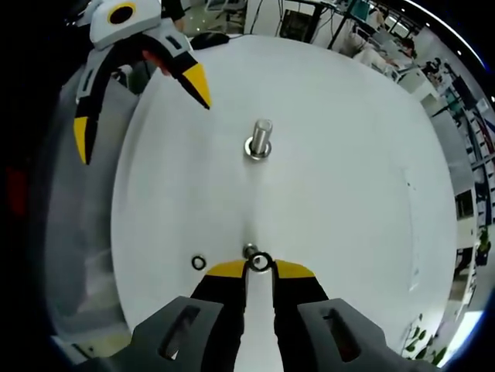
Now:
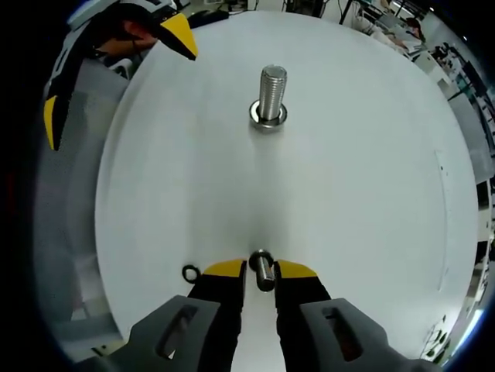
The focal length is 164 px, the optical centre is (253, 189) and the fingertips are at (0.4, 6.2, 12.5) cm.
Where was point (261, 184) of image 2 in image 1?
[251, 200]
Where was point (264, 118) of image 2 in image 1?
[255, 151]
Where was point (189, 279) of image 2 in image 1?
[197, 267]
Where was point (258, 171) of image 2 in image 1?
[249, 191]
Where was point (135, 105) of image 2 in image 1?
[146, 124]
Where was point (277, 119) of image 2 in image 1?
[263, 153]
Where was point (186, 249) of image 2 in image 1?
[191, 247]
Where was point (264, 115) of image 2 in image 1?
[254, 150]
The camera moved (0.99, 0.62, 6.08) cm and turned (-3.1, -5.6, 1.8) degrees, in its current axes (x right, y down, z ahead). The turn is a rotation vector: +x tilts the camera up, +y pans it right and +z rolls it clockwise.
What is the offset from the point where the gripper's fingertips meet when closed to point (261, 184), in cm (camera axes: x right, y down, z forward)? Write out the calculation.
Same point in image 1: (251, 200)
Lens distortion: small
Without the rotation = (251, 200) rotated by (3.1, 5.6, -1.8) degrees = (267, 191)
Parallax in y = 191 - 184 = 7 px, too small to triangulate
Depth by eye ~ 14.4 cm
Right of the camera = (x - centre x) * depth / focal length = (261 - 253) * 14.4 / 164 = 0.7 cm
Down from the camera = (y - centre y) * depth / focal length = (184 - 189) * 14.4 / 164 = -0.4 cm
From the fingertips = (right, down, depth) - fingertips = (0.7, -0.4, 14.4) - (0.4, 6.2, 12.5) = (0.3, -6.6, 1.9) cm
Between the fingers? no
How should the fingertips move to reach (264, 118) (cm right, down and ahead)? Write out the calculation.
Same point in image 1: (255, 151)
Lens distortion: too large to triangulate
Depth by eye ~ 13.9 cm
Right of the camera ~ 1.0 cm
Down from the camera ~ -6.5 cm
From the fingertips = (right, down, depth) - fingertips = (1.0, -6.5, 13.9) - (0.4, 6.2, 12.5) = (0.6, -12.7, 1.4) cm
Between the fingers? no
